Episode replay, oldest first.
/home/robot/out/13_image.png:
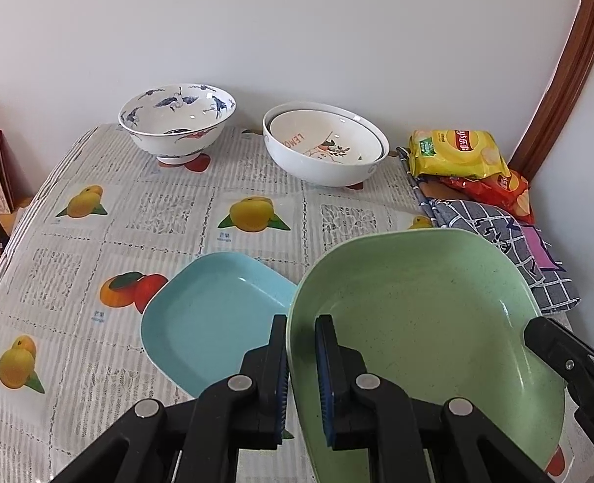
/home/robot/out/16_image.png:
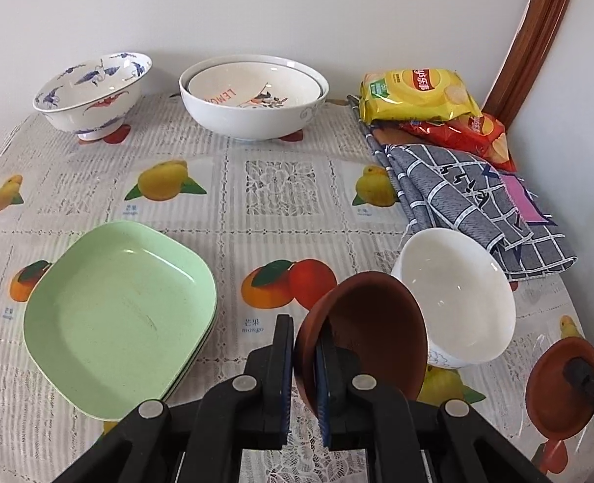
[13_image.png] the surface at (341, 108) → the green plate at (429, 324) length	45.4cm
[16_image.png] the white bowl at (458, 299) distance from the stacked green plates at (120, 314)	29.4cm
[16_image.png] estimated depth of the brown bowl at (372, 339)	13.1cm
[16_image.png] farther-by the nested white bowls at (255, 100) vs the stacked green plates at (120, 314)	21.2cm
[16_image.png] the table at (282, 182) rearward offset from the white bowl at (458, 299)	8.1cm
